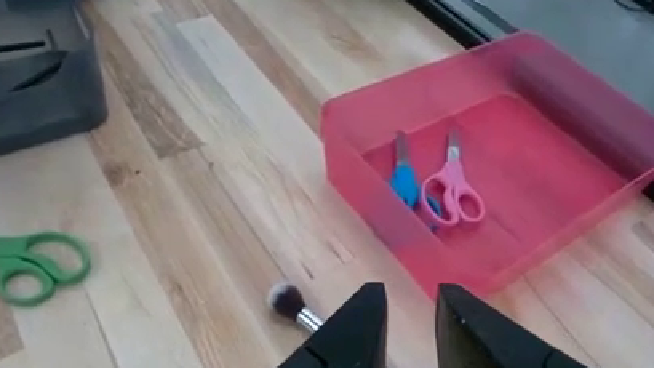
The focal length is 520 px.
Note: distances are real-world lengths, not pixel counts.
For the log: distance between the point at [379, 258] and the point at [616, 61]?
around 2.365 m
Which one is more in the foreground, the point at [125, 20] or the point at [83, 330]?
the point at [83, 330]
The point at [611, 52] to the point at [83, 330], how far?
around 2.581 m
